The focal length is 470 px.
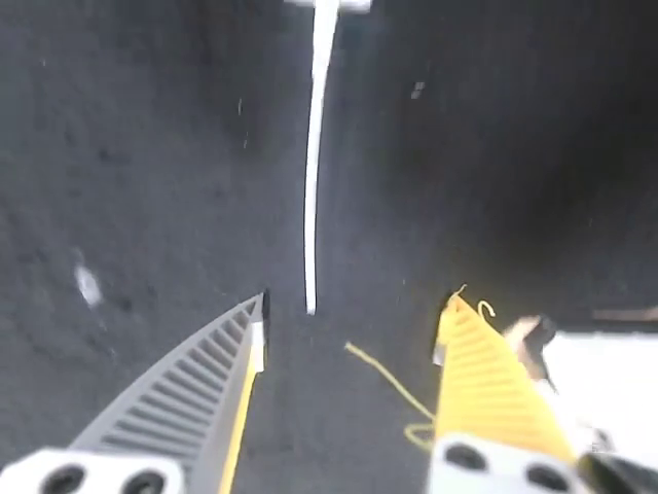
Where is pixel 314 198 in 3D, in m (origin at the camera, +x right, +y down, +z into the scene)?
(-0.001, -0.015, 0.165)

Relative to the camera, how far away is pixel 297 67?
0.15 meters

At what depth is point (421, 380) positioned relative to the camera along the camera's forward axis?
0.649ft

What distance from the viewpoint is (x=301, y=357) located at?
0.638 feet

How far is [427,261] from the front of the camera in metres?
0.17

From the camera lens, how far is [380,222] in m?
0.17

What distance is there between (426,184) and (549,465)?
10.6 centimetres

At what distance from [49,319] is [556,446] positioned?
0.18 meters

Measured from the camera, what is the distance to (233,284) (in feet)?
0.59

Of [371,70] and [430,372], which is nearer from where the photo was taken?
[371,70]

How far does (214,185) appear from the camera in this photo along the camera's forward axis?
0.16m

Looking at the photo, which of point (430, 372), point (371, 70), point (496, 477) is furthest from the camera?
point (430, 372)

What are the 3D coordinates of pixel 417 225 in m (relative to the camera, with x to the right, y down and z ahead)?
(0.037, -0.005, 0.169)

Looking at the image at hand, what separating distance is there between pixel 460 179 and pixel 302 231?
5.8cm

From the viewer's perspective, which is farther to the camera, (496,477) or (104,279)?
(104,279)

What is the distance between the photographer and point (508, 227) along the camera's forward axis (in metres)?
0.17

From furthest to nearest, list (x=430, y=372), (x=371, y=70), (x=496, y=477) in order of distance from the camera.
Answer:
1. (x=430, y=372)
2. (x=371, y=70)
3. (x=496, y=477)

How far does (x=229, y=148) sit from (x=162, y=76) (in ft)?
0.10

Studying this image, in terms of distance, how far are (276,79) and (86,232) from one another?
0.09m

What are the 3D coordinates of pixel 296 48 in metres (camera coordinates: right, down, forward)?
(-0.006, -0.059, 0.145)

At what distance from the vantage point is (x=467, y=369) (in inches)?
3.89

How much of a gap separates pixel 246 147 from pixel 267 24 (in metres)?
0.04
